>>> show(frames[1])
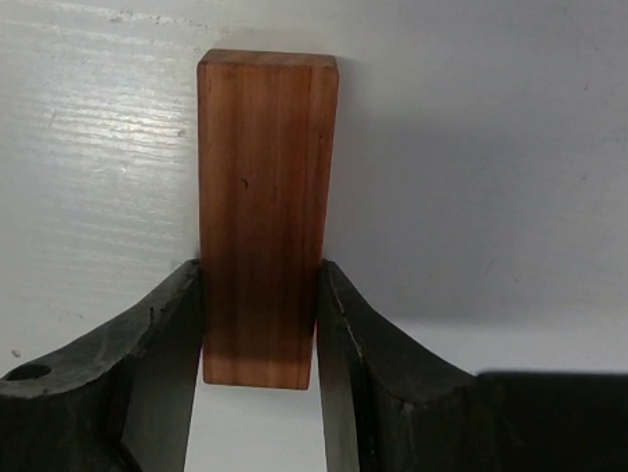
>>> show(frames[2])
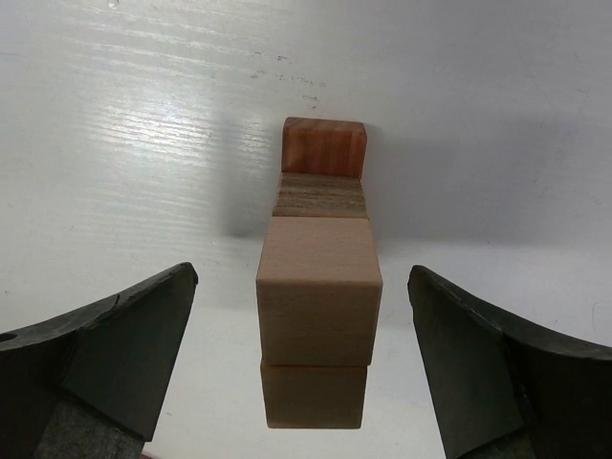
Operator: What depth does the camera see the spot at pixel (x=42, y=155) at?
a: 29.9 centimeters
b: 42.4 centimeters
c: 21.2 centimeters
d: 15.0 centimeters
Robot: d: 15.0 centimeters
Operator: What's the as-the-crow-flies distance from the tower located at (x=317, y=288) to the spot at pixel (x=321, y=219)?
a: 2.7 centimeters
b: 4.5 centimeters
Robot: a: 2.7 centimeters
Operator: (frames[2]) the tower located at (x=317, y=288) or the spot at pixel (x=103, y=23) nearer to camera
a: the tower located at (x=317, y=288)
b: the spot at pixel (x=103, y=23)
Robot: a: the tower located at (x=317, y=288)
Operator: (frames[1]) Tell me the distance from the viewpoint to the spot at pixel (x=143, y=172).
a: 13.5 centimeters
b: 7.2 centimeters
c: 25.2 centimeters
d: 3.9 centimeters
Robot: a: 13.5 centimeters
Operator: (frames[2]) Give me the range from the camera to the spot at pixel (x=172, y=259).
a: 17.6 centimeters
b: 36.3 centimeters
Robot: a: 17.6 centimeters
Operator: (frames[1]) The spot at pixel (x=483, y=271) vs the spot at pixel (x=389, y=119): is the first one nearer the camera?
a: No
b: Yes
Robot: a: No
